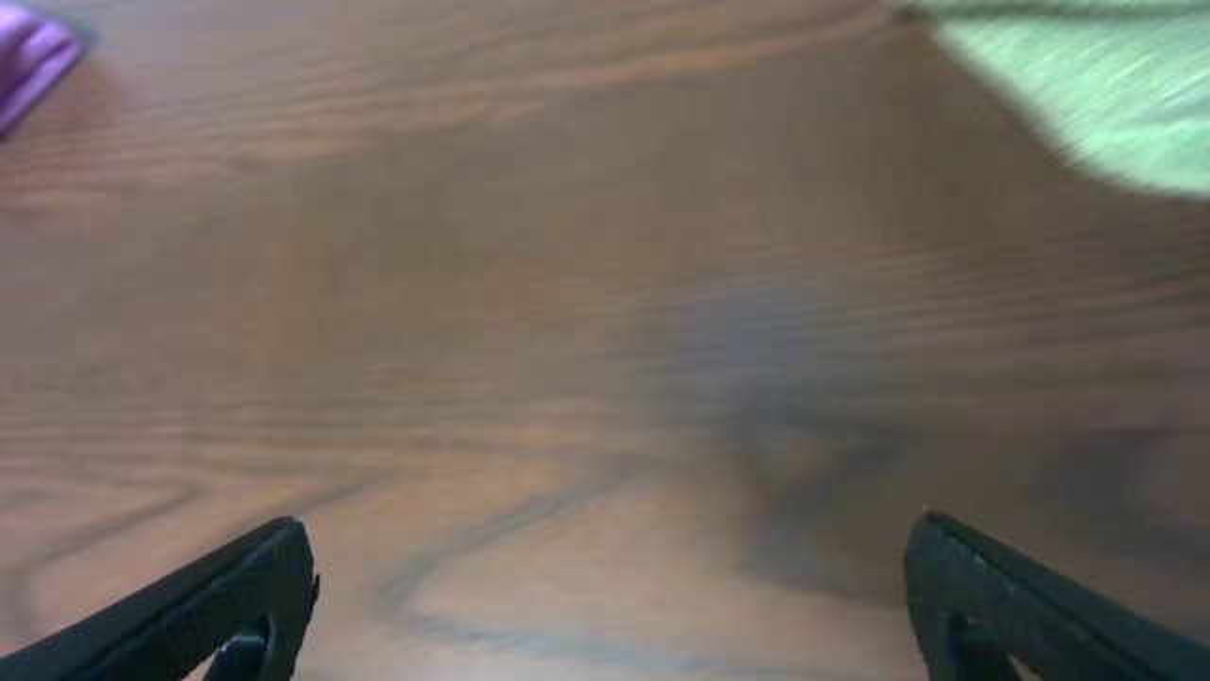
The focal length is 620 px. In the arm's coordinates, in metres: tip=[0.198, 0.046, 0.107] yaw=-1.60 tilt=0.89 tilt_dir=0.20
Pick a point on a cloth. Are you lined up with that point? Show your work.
Cloth: at (1099, 63)
Where the gripper would land, going straight down: (698, 593)
Offset right in the image ≈ 0.147 m
Offset up in the image ≈ 0.161 m
Image right, in the arm's axes = (cos(yaw), sin(yaw)) = (cos(-1.60), sin(-1.60)) = (-0.029, -1.000)
Image up, in the arm's axes = (-sin(yaw), cos(yaw)) = (1.000, -0.029)
Move = offset right × image right + offset up × image up = 0.147 × (-0.029, -1.000) + 0.161 × (1.000, -0.029) = (0.157, -0.152) m
Target = tip + move = (0.198, 0.046) + (0.157, -0.152) = (0.355, -0.106) m
Distance to move = √(0.157² + (-0.152)²) = 0.219 m
Lined up (within 0.02 m)? 0.219 ≥ 0.02, so no
